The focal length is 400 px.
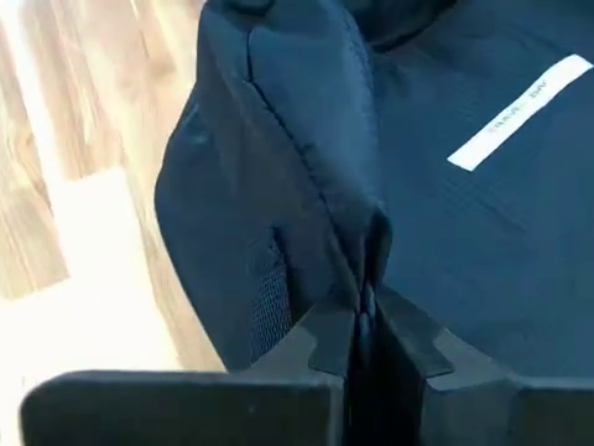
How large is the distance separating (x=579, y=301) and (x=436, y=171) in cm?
8.6

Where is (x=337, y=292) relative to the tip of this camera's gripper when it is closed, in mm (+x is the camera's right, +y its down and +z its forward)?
(-8, -4, -18)

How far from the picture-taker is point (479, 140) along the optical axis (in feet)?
0.648

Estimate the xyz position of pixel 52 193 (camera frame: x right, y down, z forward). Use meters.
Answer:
(-0.134, -0.016, 0.228)

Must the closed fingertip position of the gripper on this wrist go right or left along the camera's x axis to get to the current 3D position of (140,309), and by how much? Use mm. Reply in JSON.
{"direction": "left", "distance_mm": 96}

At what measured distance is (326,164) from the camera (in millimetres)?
97

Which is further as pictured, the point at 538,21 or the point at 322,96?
the point at 538,21

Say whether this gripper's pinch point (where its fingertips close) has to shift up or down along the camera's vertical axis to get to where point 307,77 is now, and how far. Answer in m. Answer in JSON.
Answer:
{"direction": "up", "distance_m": 0.059}

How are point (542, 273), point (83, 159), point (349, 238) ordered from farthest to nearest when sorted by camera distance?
point (83, 159)
point (542, 273)
point (349, 238)

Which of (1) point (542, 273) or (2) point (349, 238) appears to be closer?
(2) point (349, 238)

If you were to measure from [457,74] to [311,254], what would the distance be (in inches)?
6.64

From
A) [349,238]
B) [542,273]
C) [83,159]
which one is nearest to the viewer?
[349,238]

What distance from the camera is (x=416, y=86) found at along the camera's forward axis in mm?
218

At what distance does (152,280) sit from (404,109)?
6.31 inches

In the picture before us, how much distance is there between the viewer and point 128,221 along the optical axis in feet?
0.734

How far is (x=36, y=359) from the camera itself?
197 millimetres

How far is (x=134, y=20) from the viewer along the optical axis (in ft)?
0.895

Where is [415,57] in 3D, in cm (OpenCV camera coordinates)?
(6.8, -9.5, 22.7)

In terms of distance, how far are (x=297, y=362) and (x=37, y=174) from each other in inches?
9.02

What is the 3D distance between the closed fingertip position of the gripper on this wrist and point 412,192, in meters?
0.099

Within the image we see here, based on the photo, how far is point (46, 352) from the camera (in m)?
0.198

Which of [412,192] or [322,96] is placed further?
[412,192]

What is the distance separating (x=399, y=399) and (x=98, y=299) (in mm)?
182

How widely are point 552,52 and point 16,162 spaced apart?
0.305 meters

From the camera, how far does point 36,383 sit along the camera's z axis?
193 millimetres

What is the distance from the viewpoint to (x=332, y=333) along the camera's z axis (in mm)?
70

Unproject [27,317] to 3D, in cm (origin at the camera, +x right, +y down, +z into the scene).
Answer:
(-13.2, 4.7, 20.4)
